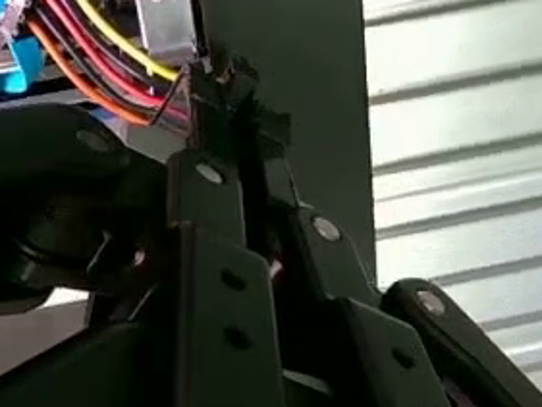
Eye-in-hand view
Find which of the surface at x=350, y=325 and the surface at x=452, y=321 lies farther from the camera. The surface at x=452, y=321 is farther.
Measure the surface at x=452, y=321 to the surface at x=118, y=56, straight line. Use m. It comes to 0.088 m.
If I drew a straight line from the surface at x=350, y=325 to the surface at x=296, y=166, how long would it be? Use m. My estimate is 0.094 m.
Tell me the distance from the camera to the surface at x=118, y=56. Use m. 0.162 m from the camera.
